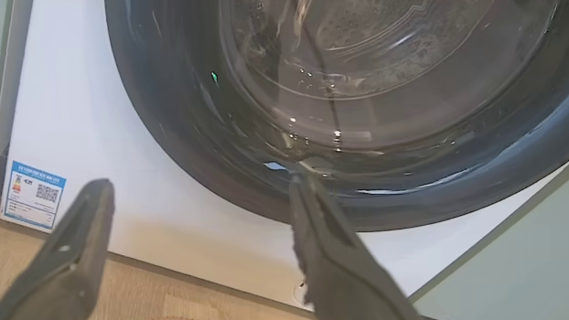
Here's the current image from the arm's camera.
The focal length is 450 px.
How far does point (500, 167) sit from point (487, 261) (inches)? My estimate is 9.6 in.
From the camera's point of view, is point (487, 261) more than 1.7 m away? No
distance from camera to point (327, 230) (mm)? 91 mm from the camera.
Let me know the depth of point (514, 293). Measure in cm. Approximately 75.5 cm.
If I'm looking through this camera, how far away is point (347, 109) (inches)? About 19.8 in.
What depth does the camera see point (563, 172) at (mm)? Its depth is about 586 mm.
